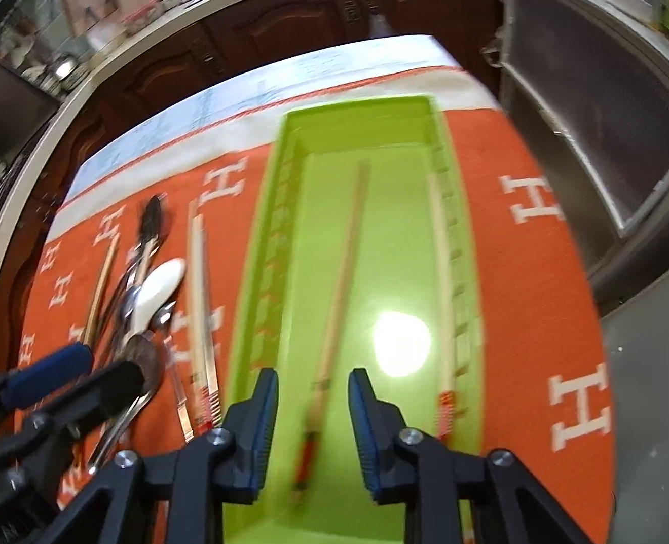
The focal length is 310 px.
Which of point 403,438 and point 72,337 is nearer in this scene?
point 403,438

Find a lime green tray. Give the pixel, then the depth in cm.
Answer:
(261,272), 18.5 cm

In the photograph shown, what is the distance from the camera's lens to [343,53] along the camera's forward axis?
0.344m

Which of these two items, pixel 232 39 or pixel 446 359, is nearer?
pixel 446 359

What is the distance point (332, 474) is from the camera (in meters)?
0.146

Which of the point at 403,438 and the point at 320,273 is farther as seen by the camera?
the point at 320,273

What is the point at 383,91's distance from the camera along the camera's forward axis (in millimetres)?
276

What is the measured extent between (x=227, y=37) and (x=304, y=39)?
18.7 cm

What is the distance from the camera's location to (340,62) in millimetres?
333

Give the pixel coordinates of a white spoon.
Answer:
[156, 287]

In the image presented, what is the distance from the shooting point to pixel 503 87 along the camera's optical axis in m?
0.684

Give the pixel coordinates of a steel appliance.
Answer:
(616, 140)

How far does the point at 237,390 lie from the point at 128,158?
409 mm

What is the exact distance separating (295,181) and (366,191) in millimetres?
55

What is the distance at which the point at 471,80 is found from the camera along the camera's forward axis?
25.8 cm

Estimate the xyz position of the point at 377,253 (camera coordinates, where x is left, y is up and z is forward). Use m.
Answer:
(-0.028, 0.012, 0.199)

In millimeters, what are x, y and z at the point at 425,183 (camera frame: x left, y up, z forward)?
(-67, 65, 214)

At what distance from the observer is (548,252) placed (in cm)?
17.4

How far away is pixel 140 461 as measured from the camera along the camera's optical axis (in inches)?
2.32

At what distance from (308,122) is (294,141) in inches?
0.77
